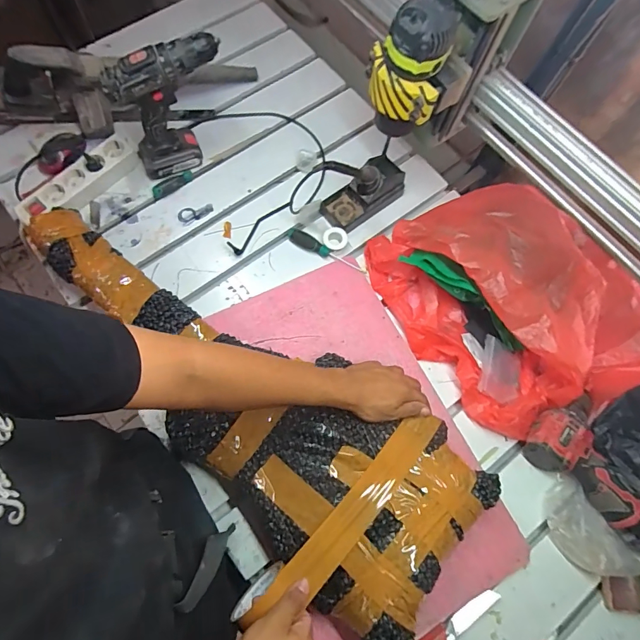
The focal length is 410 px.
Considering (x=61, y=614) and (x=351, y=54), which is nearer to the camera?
(x=61, y=614)

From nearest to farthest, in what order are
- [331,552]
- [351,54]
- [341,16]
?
[331,552]
[341,16]
[351,54]

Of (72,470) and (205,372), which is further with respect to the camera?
(205,372)

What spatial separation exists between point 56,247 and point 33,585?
0.52 meters

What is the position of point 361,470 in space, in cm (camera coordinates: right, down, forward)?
(5.4, 20.0, 53.8)

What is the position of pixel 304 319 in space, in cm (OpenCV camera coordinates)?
(-2.7, 0.0, 68.0)

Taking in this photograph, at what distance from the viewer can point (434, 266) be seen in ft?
2.03

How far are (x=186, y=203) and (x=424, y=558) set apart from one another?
2.213ft

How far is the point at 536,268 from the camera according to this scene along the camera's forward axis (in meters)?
0.57

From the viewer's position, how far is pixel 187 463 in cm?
60.1

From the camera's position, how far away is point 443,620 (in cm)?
55.8

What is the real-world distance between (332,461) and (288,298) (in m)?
0.28

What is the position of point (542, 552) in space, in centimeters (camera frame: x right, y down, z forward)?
(32.1, 33.7, 59.6)

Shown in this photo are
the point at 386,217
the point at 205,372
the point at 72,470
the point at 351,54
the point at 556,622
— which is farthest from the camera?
the point at 351,54

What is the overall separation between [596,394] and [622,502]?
0.593 feet

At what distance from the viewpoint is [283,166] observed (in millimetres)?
783

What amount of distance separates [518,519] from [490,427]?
143 mm

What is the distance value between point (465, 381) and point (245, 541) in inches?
15.85

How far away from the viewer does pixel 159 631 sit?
343 millimetres

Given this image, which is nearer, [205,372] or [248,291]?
[205,372]

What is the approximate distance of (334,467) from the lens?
0.54m

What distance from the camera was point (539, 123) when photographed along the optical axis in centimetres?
58.6

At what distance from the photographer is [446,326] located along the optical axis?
0.69 metres
